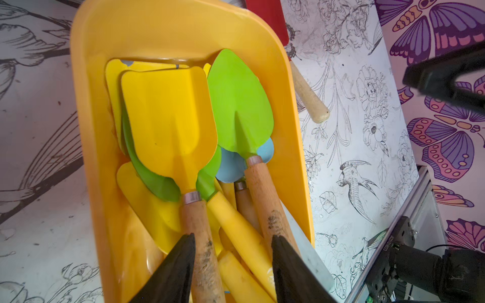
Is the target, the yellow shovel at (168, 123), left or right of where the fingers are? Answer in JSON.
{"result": "left"}

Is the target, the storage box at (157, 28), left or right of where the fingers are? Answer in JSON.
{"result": "left"}

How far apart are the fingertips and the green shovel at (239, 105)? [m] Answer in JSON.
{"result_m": 0.122}

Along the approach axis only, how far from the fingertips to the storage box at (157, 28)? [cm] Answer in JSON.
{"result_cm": 9.7}

